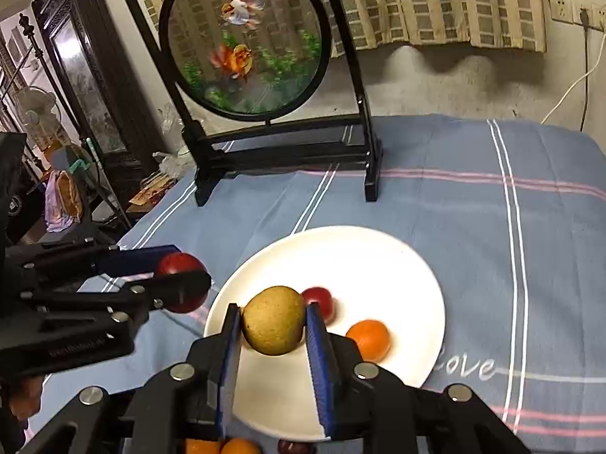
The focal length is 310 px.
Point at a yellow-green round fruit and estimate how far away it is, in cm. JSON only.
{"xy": [273, 321], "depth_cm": 10.6}
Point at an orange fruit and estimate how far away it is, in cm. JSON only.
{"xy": [369, 337], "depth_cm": 25.9}
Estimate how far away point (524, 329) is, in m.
0.224
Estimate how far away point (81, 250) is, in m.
0.180
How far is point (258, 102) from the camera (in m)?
0.494
